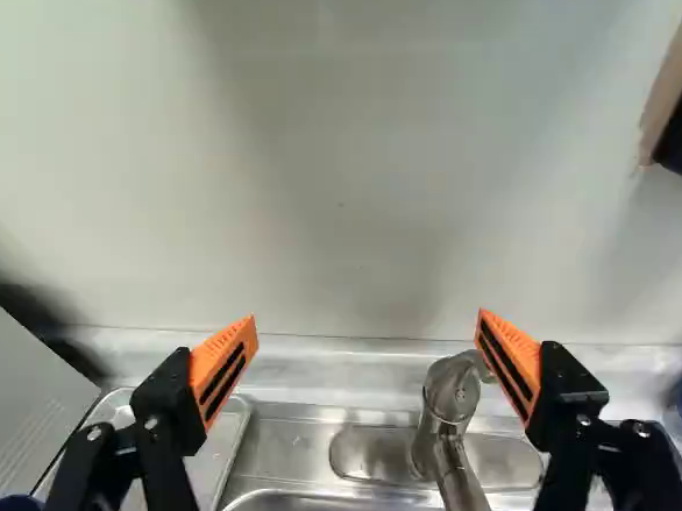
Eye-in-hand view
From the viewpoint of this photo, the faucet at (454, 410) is 22.7 cm away.
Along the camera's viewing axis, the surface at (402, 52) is 18.1 cm out.
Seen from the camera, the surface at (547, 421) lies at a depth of 10.4 cm.
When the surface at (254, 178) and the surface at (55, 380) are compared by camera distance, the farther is the surface at (55, 380).
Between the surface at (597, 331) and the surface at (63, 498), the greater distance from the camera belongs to the surface at (597, 331).
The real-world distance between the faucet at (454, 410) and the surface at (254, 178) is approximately 26.6 cm.
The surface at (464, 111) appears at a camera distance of 19.5 cm.
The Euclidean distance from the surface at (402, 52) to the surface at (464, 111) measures 5.9 cm.
